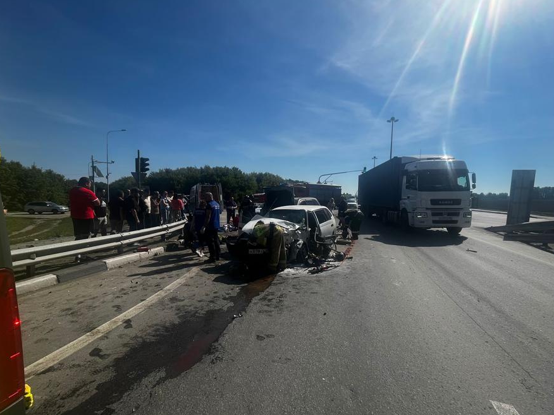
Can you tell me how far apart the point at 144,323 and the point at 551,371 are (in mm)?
4683

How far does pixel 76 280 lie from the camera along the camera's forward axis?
6.10 meters

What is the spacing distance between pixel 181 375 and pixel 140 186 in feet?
39.6

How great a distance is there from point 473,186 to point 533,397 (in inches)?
470

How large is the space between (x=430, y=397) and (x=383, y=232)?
1286 cm

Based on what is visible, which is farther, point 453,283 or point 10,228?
point 10,228

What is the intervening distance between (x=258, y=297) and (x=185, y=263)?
130 inches

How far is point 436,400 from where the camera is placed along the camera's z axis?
2453mm

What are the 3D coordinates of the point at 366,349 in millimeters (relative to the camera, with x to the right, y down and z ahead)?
(1014, 1617, 3313)

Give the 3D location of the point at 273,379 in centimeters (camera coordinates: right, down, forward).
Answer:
(-3, 163, 276)

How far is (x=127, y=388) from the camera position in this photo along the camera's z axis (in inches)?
103

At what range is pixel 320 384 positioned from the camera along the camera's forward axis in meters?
2.69

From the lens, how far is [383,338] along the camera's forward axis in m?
3.57

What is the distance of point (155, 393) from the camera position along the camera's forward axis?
2549 millimetres

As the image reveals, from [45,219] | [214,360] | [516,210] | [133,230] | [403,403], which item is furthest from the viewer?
[45,219]

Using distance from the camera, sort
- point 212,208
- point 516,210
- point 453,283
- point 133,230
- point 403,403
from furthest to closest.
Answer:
point 516,210
point 133,230
point 212,208
point 453,283
point 403,403

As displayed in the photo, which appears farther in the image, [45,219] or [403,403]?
[45,219]

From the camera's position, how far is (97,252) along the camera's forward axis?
864 cm

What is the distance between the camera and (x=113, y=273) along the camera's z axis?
6.74 meters

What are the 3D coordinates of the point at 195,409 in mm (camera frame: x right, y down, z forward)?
(-660, 1635, 2349)

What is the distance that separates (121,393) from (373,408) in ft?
7.05

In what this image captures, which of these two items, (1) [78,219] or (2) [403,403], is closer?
(2) [403,403]

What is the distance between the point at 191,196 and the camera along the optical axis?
2313 centimetres
